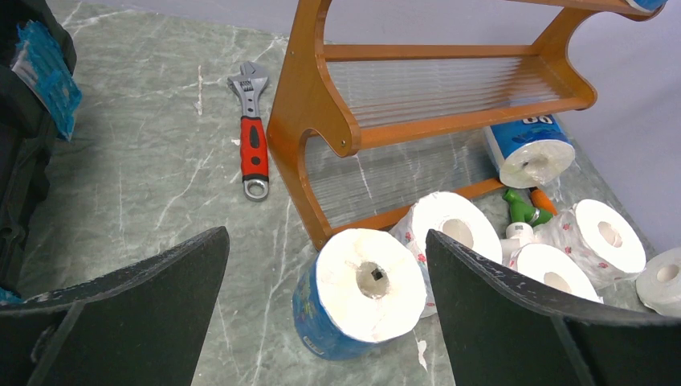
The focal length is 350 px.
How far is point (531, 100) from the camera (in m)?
0.50
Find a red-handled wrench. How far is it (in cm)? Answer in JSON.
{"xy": [249, 84], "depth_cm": 53.0}
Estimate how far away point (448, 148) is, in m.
0.63
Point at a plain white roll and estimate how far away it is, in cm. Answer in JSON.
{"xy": [369, 279], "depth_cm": 32.4}
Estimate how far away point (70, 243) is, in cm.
34.4
